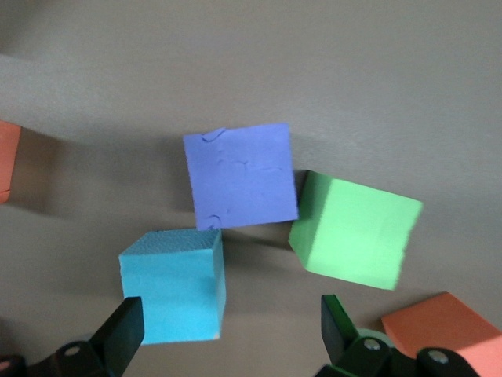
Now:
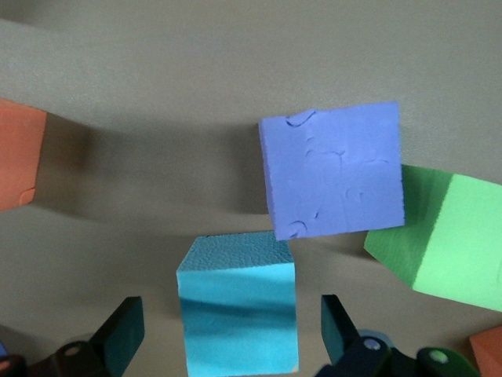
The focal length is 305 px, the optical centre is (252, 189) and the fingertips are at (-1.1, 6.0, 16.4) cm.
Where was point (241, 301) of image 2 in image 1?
[171, 279]
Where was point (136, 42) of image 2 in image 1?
[95, 70]
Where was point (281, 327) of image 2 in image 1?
[204, 301]
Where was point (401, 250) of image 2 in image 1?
[305, 240]
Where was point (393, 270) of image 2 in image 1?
[299, 257]
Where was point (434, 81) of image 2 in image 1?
[340, 103]
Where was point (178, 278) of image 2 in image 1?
[120, 261]
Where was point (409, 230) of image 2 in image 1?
[309, 224]
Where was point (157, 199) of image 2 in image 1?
[114, 199]
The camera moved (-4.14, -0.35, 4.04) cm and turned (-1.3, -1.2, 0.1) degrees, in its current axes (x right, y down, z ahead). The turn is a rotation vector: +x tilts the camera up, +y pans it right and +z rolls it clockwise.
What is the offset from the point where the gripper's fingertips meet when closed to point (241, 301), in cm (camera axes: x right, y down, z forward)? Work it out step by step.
Match in image 1: (171, 279)
Lens distortion: small
Corrected for the turn = (171, 279) rotated by (1.3, 1.2, -0.1) degrees = (178, 271)
Parallax in x = 178 - 241 = -63 px
Pixels from centre = 178 - 252 = -74 px
Depth = (focal length * move right - pixels from centre * move ahead) / parallax = (305 * (-4.14) - (-74) * 4.04) / (-63) = (-1262.7 - (-298.96)) / (-63) = -963.74 / (-63) = 15.3 cm
Right of the camera = (x - centre x) * depth / focal length = (241 - 252) * 15.3 / 305 = -0.6 cm
Down from the camera = (y - centre y) * depth / focal length = (301 - 189) * 15.3 / 305 = 5.6 cm
Offset = (right, down, depth) - fingertips = (-0.6, 5.6, 15.3) - (-1.1, 6.0, 16.4) = (0.5, -0.4, -1.1) cm
Is that point where the fingertips would close? yes
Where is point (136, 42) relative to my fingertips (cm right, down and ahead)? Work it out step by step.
Match in image 1: (95, 70)
Lens distortion: small
Corrected for the turn = (95, 70) rotated by (1.3, 1.2, -0.1) degrees = (101, 64)
Parallax in x = 101 - 136 = -35 px
Pixels from centre = 101 - 252 = -151 px
Depth = (focal length * move right - pixels from centre * move ahead) / parallax = (305 * (-4.14) - (-151) * 4.04) / (-35) = (-1262.7 - (-610.04)) / (-35) = -652.66 / (-35) = 18.6 cm
Right of the camera ≈ -7.2 cm
Down from the camera ≈ -9.1 cm
Offset = (right, down, depth) - fingertips = (-7.2, -9.1, 18.6) - (-1.1, 6.0, 16.4) = (-6.1, -15.1, 2.2) cm
Is that point where the fingertips would close? no
